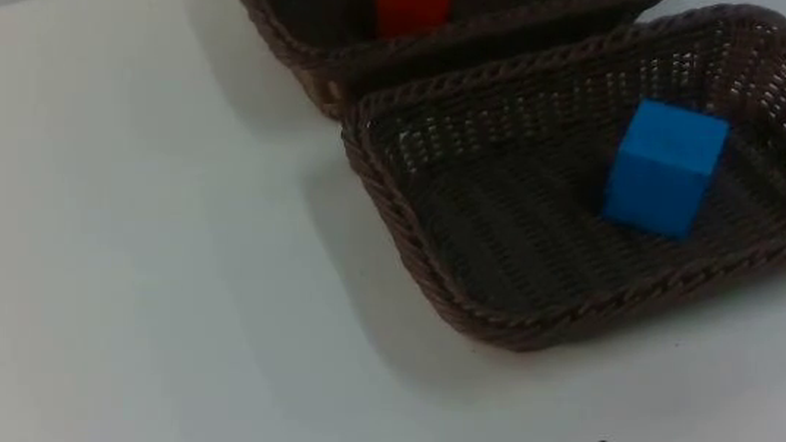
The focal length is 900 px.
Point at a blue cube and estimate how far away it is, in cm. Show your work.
Position in the image: (671, 147)
Opposite edges: (644, 230), (684, 110)
Apparent size = sqrt((684 - 644)^2 + (230 - 110)^2) = 126 px
Physical size: about 7.0 cm
Depth = focal length * physical size / apparent size = 900 * 7.0 / 126 = 50.0 cm
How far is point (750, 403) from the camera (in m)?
0.458
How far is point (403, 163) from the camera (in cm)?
54.1
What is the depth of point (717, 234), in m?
0.514
